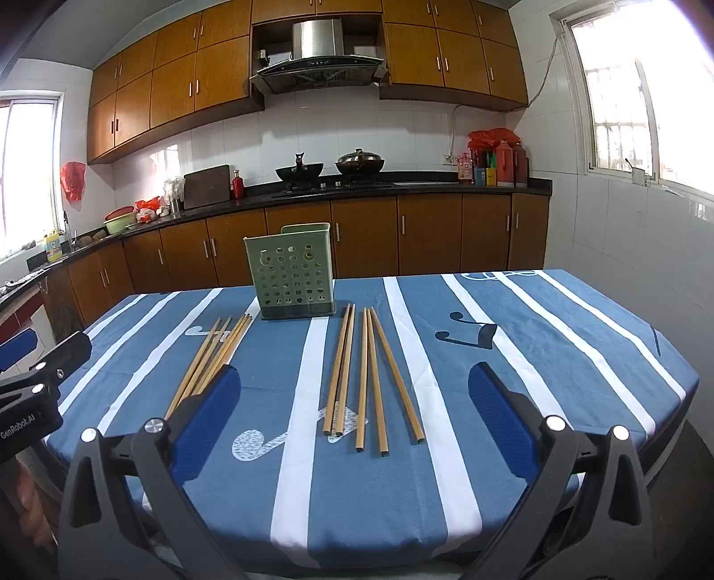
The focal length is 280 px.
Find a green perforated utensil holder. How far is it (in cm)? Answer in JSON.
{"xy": [291, 267], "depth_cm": 41.7}
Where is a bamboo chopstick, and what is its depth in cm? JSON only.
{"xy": [375, 321], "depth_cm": 42.0}
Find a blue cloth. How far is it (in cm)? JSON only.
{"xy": [375, 510], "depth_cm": 16.0}
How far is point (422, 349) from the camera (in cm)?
35.2
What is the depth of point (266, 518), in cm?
15.0
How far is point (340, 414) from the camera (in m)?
0.253
